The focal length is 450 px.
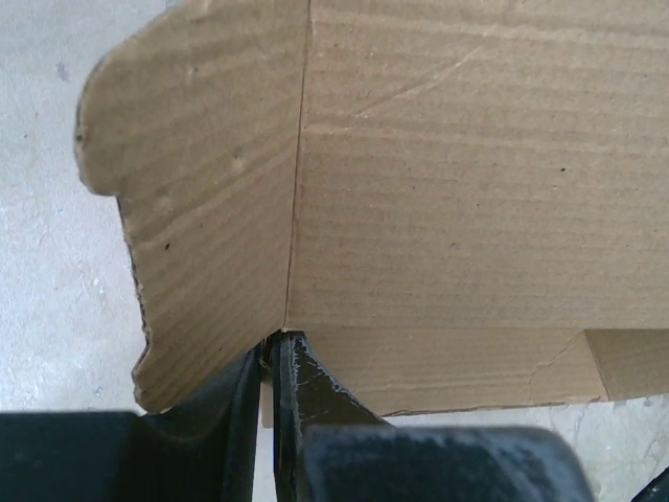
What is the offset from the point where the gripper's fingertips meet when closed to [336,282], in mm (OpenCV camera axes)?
(20, -18, -38)

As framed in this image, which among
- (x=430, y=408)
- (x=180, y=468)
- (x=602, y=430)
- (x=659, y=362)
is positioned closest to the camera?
(x=180, y=468)

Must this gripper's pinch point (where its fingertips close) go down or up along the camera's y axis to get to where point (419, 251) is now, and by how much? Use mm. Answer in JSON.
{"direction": "up", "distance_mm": 25}

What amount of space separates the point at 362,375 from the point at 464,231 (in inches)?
3.45

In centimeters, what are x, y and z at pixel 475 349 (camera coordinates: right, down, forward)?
(5.7, 4.0, 18.7)

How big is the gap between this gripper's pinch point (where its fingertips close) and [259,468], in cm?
11.2

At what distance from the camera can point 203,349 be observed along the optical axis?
0.272 feet

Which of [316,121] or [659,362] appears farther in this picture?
[659,362]

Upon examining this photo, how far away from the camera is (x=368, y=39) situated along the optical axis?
0.257ft

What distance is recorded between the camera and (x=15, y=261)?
7.72 inches

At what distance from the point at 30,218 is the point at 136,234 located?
18.5 cm

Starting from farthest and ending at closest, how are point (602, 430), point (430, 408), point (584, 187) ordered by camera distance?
point (602, 430) > point (430, 408) > point (584, 187)

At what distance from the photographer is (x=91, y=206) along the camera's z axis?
21.2 cm

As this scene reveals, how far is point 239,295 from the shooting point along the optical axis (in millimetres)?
89

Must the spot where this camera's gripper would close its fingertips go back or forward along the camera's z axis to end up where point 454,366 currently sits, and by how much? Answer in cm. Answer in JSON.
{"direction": "forward", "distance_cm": 3.6}

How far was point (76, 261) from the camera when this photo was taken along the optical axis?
20.6 cm

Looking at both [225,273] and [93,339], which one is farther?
[93,339]

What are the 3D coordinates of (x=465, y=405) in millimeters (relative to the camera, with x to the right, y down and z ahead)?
(51, 60, 179)

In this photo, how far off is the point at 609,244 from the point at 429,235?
0.047m

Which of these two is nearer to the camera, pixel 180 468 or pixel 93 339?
pixel 180 468

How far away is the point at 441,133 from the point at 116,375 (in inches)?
7.35

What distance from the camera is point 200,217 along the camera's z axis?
0.070 m

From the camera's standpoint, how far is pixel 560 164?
3.96 inches

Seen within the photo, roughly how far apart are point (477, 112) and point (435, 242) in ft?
0.100

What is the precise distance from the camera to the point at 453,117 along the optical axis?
0.296 feet

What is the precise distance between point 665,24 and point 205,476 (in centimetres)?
10.4

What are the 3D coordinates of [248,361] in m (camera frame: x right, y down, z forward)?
(-0.020, 0.026, 0.103)
